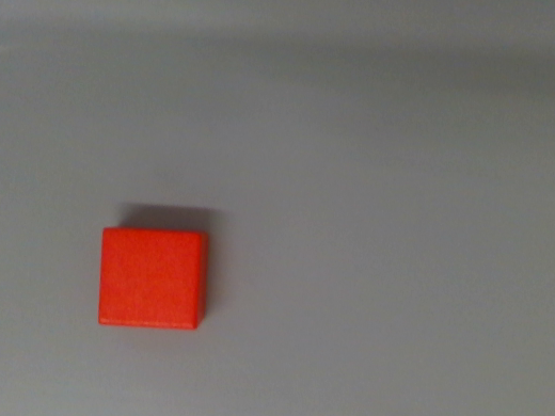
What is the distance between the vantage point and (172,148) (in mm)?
315

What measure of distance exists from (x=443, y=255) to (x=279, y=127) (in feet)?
0.324

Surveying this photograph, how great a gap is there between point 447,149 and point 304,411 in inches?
5.58

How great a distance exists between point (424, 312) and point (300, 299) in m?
0.059

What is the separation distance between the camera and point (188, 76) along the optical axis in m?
0.314

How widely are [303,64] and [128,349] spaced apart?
0.525 feet

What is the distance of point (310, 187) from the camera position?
31.0 centimetres

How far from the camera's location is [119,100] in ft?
1.038

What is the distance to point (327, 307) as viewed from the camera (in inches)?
12.19

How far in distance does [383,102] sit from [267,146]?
5.9 centimetres

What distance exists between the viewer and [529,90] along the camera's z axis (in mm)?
304

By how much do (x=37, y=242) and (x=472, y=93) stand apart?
0.716ft

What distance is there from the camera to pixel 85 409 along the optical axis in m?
0.317

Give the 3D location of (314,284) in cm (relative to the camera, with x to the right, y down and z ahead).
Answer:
(1.8, 3.7, 31.0)

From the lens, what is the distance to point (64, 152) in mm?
318

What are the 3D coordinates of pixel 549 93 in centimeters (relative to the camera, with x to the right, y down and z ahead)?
(12.6, -5.3, 30.3)

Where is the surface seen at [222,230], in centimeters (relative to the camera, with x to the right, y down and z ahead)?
(-2.6, 1.1, 31.3)

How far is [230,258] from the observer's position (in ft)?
1.026
